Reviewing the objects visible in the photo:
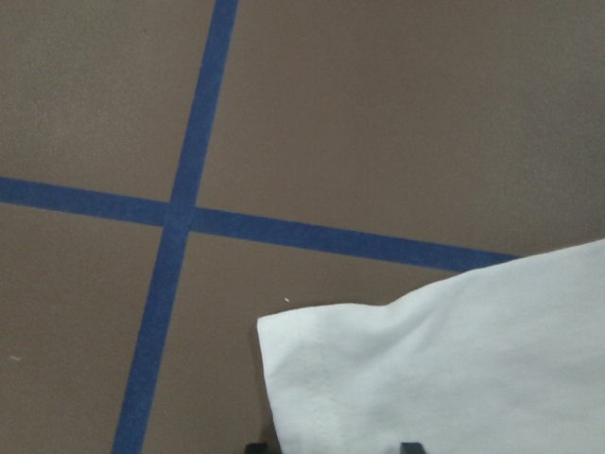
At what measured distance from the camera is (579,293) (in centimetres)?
17.0

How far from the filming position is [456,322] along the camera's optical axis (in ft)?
0.54

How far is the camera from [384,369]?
16.0 centimetres

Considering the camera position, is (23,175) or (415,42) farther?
(415,42)

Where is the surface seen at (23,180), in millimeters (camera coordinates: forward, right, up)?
(172, -110, 19)

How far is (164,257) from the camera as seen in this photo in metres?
0.17

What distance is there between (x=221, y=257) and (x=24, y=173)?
8.5 centimetres

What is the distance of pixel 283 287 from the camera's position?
0.17 metres

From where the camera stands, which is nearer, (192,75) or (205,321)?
(205,321)

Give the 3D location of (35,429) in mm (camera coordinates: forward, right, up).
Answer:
(151, -92, -69)

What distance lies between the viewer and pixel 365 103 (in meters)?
0.19

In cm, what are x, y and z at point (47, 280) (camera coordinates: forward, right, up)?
(16.3, -9.5, -1.9)

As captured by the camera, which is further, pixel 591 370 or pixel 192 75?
pixel 192 75

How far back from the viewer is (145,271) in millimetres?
165

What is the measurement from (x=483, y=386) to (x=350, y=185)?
9.0 centimetres

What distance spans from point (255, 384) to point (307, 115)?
108mm

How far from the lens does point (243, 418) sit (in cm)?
15.5

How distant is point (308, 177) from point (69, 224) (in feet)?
0.31

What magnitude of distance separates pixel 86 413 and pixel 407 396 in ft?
0.37

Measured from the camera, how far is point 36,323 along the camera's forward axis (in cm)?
15.9

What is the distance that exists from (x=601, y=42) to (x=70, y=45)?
236 mm
